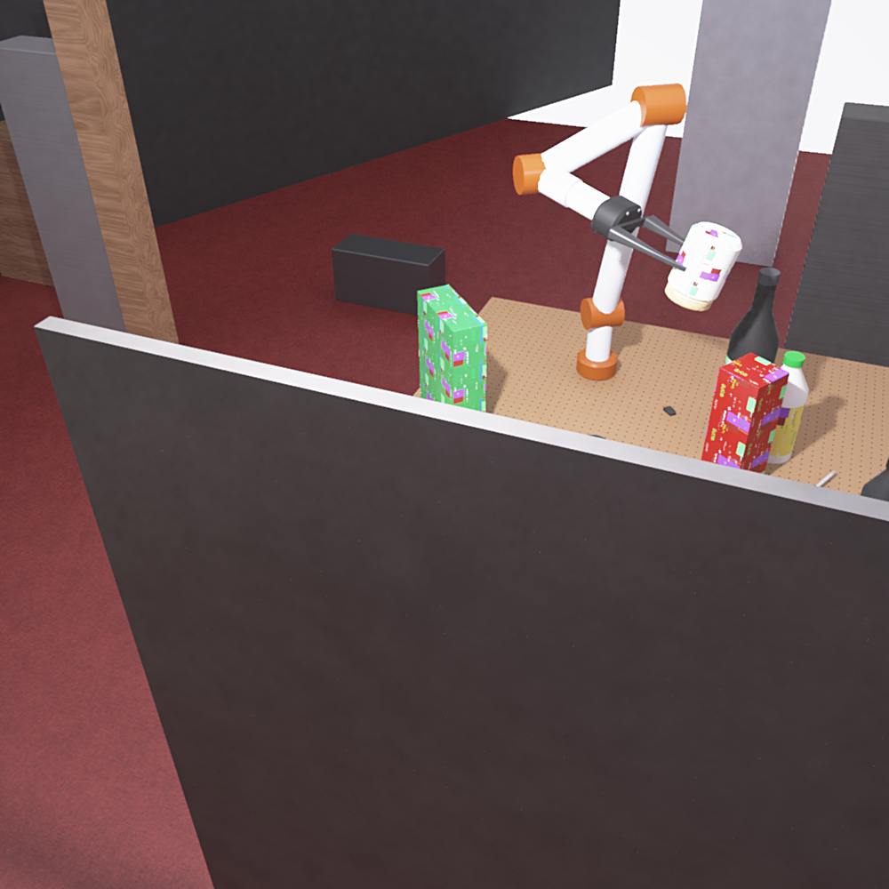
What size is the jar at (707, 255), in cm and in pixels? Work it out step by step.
True size ≈ 11.9 cm
Edge pixels: (682, 306), (722, 226)
Size in pixels = sqrt((722 - 682)^2 + (306 - 226)^2) = 89 px
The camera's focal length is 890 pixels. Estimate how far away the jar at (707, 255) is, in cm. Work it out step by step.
Distance from the camera = focal length * true size / size in pixels = 890 * 11.9 / 89 = 119.0 cm
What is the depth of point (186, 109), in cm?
418.0
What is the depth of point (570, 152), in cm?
133.6
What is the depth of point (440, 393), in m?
1.53
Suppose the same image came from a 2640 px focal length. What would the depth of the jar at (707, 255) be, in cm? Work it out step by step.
Distance from the camera = focal length * true size / size in pixels = 2640 * 11.9 / 89 = 353.0 cm
